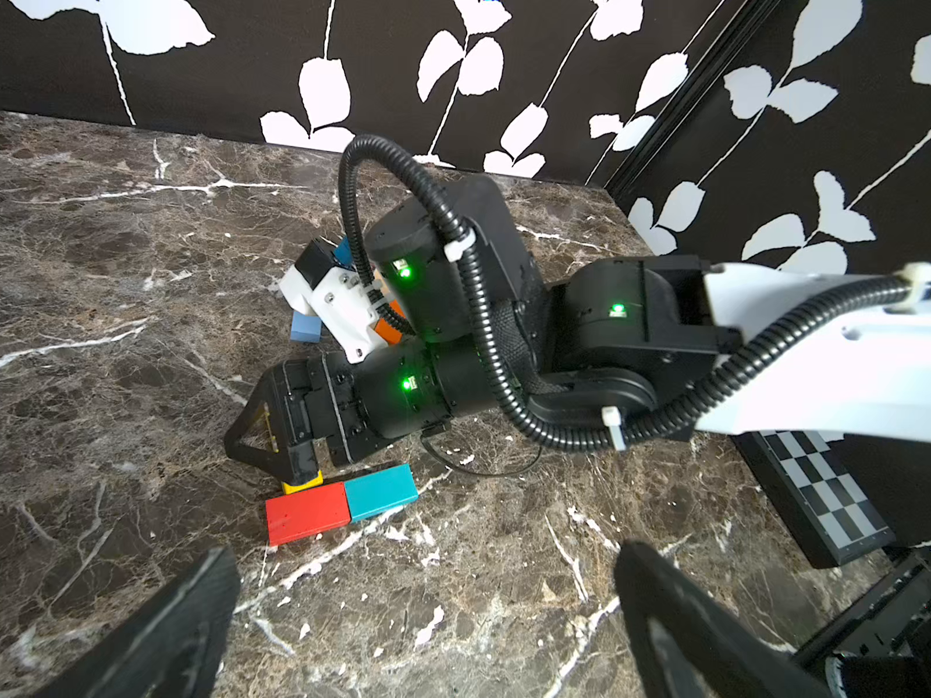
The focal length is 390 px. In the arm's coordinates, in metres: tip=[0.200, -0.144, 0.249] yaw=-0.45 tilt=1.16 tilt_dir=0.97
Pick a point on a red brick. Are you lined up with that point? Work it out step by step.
Red brick: pixel (307, 512)
Going straight down, the gripper lands at: (308, 630)
Error right in the image ≈ -0.014 m
Error up in the image ≈ 0.068 m
Image right, in the arm's axes = (cos(yaw), sin(yaw)) = (cos(-0.45), sin(-0.45)) = (0.900, -0.435)
Image up, in the arm's axes = (-sin(yaw), cos(yaw)) = (0.435, 0.900)
Move = error right × image right + error up × image up = -0.014 × (0.900, -0.435) + 0.068 × (0.435, 0.900) = (0.017, 0.067) m
Goal = tip + move = (0.200, -0.144) + (0.017, 0.067) = (0.217, -0.077) m
Length of the move = √(0.017² + 0.067²) = 0.069 m
Lined up (within 0.02 m)? 0.069 ≥ 0.02, so no
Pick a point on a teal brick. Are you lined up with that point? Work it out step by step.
Teal brick: pixel (382, 490)
Going straight down, the gripper lands at: (308, 630)
Error right in the image ≈ 0.042 m
Error up in the image ≈ 0.089 m
Image right, in the arm's axes = (cos(yaw), sin(yaw)) = (cos(-0.45), sin(-0.45)) = (0.900, -0.435)
Image up, in the arm's axes = (-sin(yaw), cos(yaw)) = (0.435, 0.900)
Move = error right × image right + error up × image up = 0.042 × (0.900, -0.435) + 0.089 × (0.435, 0.900) = (0.077, 0.062) m
Goal = tip + move = (0.200, -0.144) + (0.077, 0.062) = (0.277, -0.082) m
Length of the move = √(0.077² + 0.062²) = 0.099 m
Lined up (within 0.02 m)? 0.099 ≥ 0.02, so no
